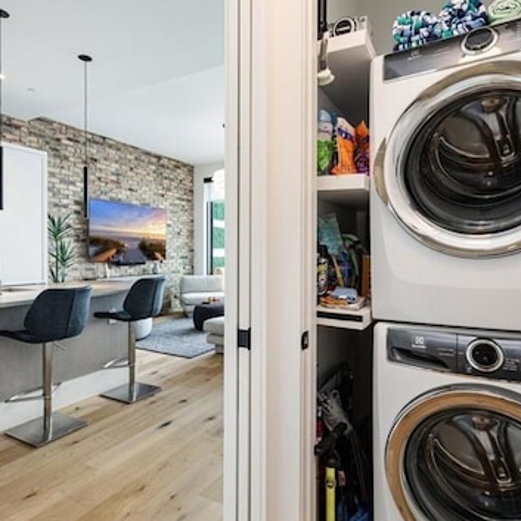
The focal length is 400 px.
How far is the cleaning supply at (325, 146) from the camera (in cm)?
138.5
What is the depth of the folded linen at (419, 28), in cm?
129.1
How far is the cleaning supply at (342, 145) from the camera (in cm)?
140.1
